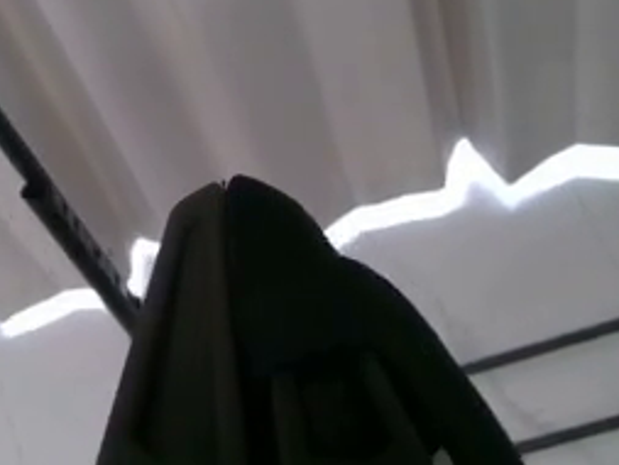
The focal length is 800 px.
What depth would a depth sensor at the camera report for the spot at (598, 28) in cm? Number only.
128

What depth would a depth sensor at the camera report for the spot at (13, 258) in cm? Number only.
140

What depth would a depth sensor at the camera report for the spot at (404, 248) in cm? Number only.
146

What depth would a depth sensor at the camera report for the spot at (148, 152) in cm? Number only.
130

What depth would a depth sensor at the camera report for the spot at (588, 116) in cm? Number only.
143

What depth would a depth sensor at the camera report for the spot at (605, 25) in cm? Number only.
128

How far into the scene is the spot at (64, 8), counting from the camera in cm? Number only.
105

